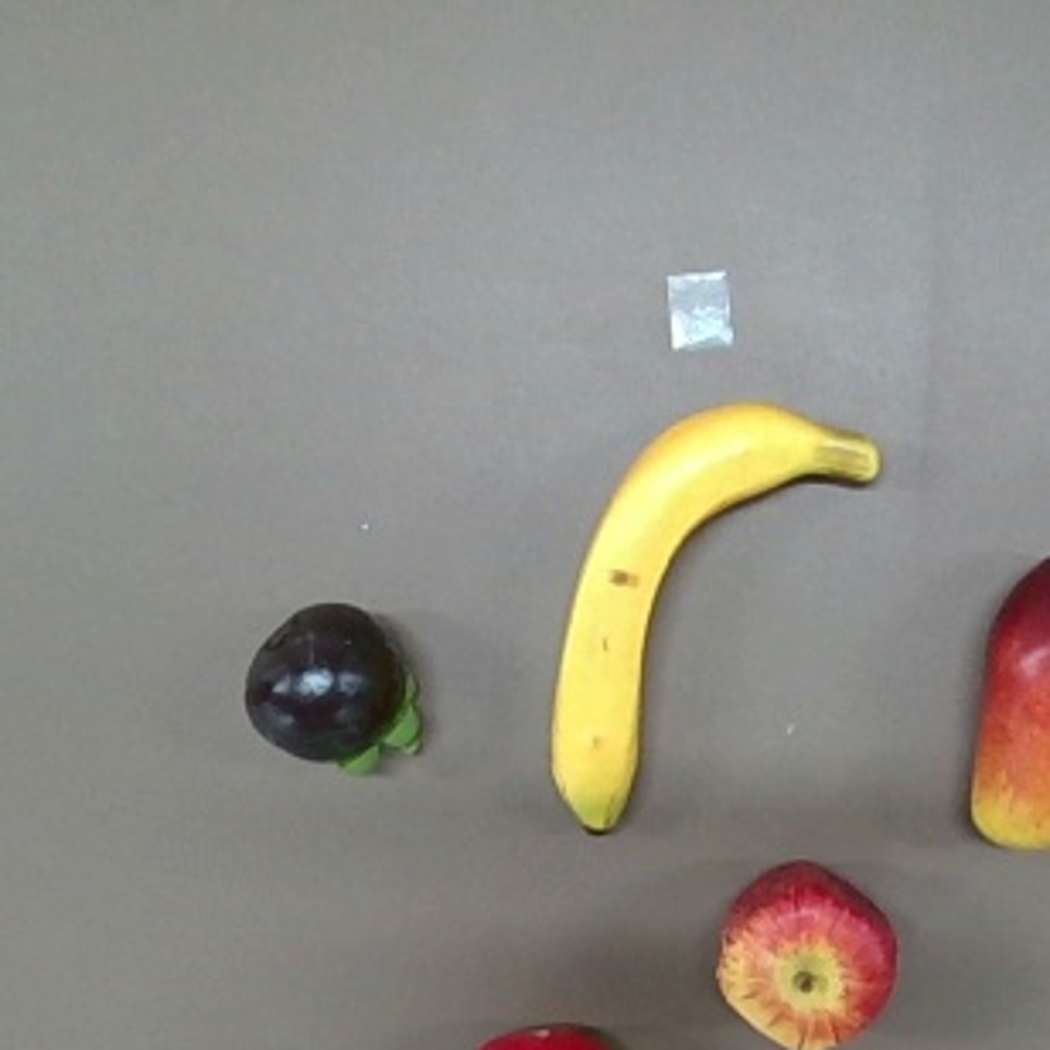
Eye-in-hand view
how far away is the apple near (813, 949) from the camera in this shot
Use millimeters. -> 493
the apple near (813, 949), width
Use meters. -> 0.067
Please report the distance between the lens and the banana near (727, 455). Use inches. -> 19.6
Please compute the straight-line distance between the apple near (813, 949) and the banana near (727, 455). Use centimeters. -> 18.8
